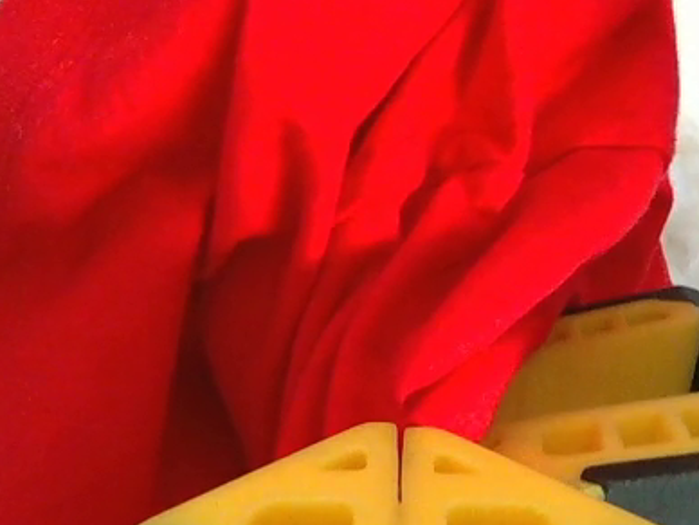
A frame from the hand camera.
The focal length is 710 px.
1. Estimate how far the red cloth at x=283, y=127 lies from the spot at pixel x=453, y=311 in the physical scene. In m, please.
0.042m
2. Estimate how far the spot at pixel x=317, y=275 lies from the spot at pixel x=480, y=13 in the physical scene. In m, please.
0.058m
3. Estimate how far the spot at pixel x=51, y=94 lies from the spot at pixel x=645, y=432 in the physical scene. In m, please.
0.113m
